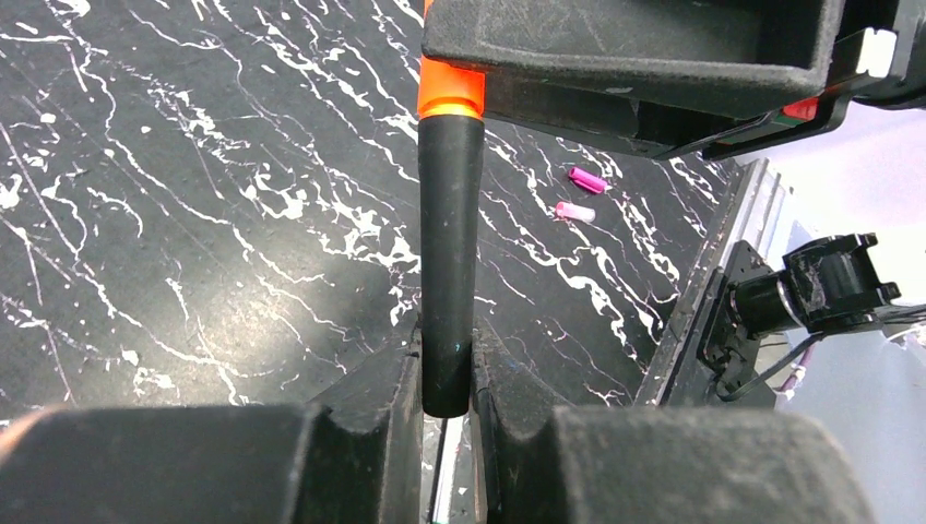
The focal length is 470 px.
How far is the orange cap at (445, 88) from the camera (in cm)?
11.4
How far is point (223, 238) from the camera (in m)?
0.301
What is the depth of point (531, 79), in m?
0.103
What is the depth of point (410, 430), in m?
0.081
